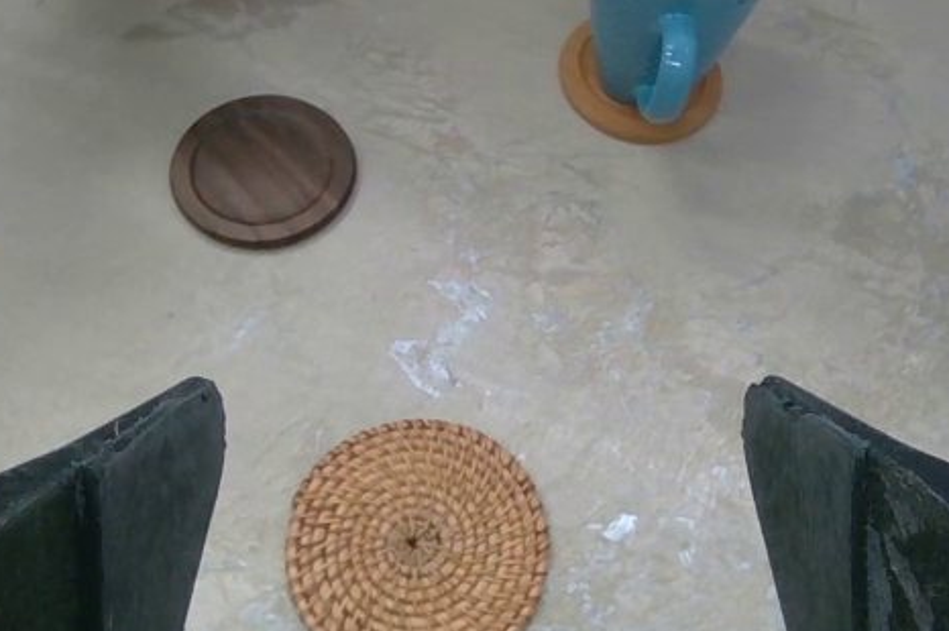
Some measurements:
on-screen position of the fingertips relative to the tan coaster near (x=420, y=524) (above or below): Above.
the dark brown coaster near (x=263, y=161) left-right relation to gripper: Left.
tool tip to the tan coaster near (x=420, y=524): 9in.
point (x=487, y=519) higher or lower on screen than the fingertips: Lower.
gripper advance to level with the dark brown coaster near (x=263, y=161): 10in.
